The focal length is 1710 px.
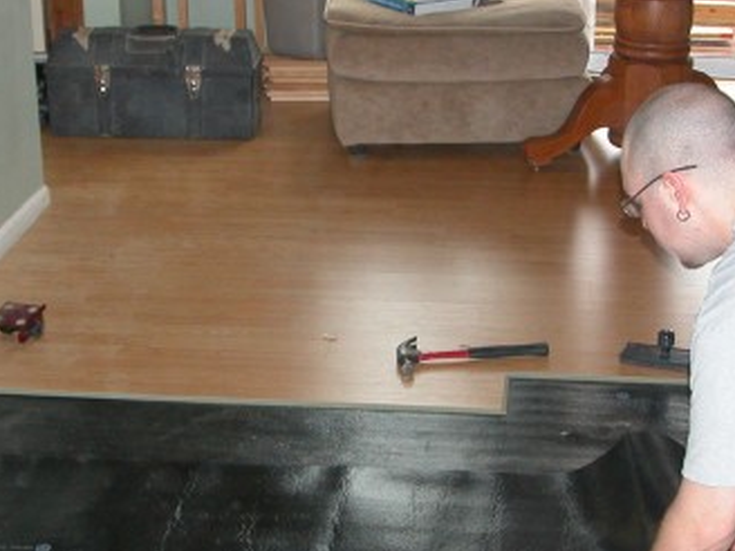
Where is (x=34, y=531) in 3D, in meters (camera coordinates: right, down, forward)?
(-0.63, 0.48, 3.23)

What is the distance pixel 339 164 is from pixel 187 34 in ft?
2.60

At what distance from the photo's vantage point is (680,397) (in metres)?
3.81

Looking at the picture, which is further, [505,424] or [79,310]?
[79,310]

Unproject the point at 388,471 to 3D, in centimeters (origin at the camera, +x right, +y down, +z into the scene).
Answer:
(4, 40, 348)

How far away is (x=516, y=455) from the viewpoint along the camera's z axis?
3.54m

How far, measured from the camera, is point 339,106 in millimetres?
5535

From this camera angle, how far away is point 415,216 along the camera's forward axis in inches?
200

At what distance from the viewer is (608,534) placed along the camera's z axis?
3210mm

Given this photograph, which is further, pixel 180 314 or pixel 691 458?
pixel 180 314

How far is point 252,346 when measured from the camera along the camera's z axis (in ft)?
13.5

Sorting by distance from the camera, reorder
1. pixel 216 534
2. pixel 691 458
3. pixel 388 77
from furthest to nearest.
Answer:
pixel 388 77, pixel 216 534, pixel 691 458

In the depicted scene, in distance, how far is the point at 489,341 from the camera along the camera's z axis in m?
4.14

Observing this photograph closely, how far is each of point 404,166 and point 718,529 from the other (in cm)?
330

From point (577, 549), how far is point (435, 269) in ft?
5.16

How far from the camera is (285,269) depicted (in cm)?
463

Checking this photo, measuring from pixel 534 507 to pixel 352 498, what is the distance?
1.16 feet

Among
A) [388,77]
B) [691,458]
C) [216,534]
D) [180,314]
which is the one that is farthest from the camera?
[388,77]

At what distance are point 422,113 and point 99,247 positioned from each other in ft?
4.18

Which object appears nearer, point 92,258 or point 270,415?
point 270,415

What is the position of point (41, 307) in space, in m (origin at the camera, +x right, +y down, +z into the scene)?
(-0.80, 0.08, 4.22)

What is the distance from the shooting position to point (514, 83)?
5531 mm

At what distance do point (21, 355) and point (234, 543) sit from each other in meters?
1.10
